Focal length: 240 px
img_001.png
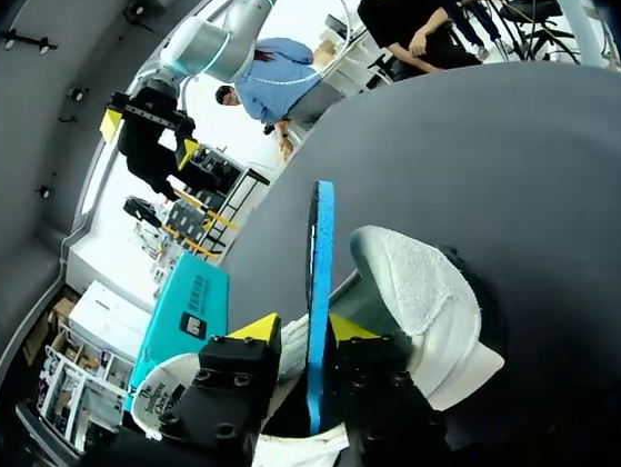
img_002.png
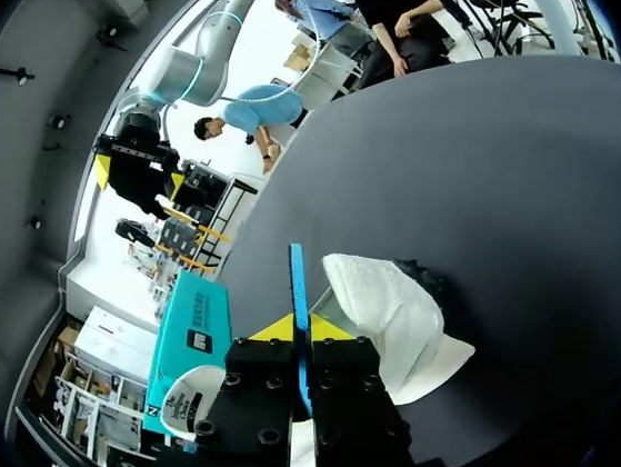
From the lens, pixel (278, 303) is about 38.3 centimeters away.
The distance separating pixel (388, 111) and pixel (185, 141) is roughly 294.0 centimeters.
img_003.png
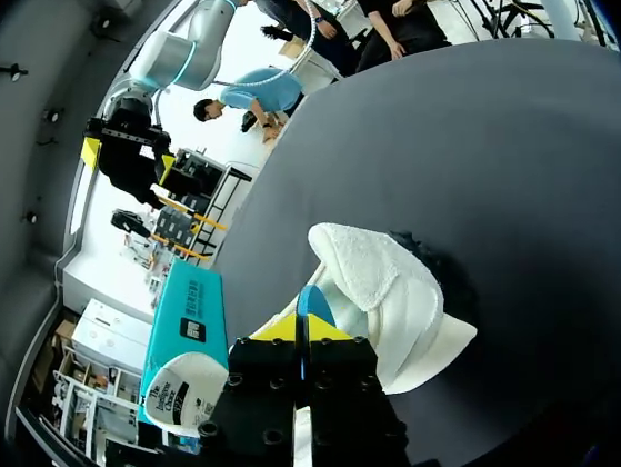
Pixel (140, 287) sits 278.1 centimeters from the camera.
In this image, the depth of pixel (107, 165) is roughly 22.9 centimeters.
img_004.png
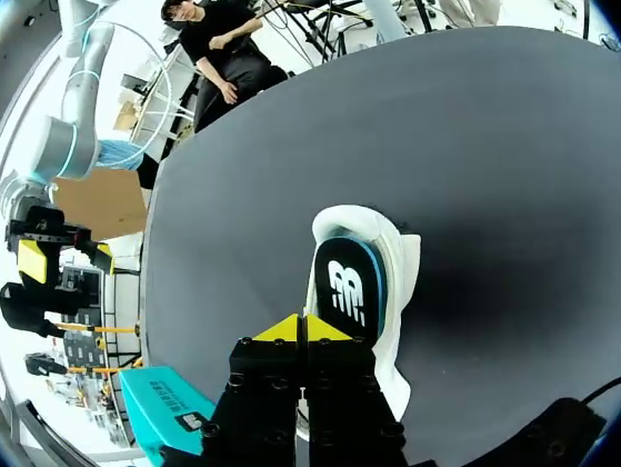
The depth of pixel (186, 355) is 44.2 centimeters.
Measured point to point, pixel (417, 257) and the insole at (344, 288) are 9.4 centimeters apart.
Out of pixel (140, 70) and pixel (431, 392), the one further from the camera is pixel (140, 70).
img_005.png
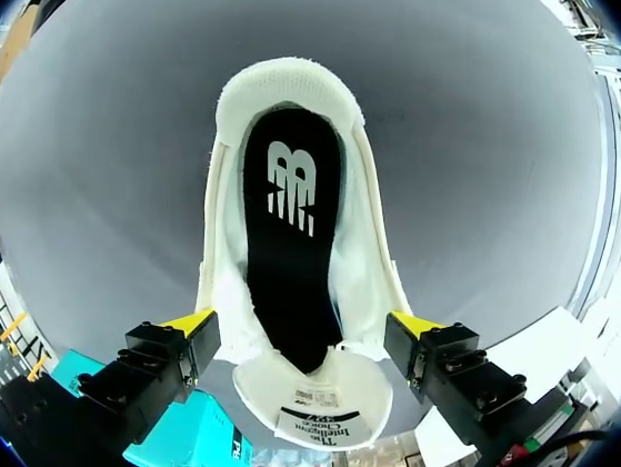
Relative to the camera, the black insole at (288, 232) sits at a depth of 15.2 centimeters.
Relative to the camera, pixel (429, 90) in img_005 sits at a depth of 15.6 centimeters.
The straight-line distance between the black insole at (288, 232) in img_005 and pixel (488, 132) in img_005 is 21.8 centimeters.
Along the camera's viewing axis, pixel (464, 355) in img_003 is 11.7 centimeters out.
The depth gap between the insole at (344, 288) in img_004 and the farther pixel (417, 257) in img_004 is 4.2 centimeters.
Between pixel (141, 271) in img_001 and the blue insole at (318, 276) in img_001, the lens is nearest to the blue insole at (318, 276) in img_001.
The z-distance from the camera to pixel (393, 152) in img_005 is 17.4 centimeters.
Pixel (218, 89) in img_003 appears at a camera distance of 236.9 centimeters.
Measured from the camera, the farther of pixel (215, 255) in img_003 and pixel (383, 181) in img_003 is pixel (215, 255) in img_003.
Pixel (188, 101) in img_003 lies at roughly 232.1 centimeters from the camera.
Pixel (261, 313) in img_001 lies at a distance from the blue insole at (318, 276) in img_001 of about 32.5 centimeters.
